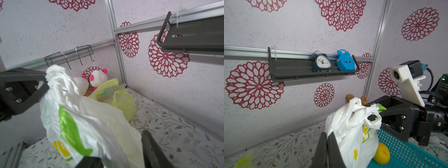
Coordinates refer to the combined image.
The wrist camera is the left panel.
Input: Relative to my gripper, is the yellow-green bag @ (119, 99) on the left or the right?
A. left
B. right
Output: A
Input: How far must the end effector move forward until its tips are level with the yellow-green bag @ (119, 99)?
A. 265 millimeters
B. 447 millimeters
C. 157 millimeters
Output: A
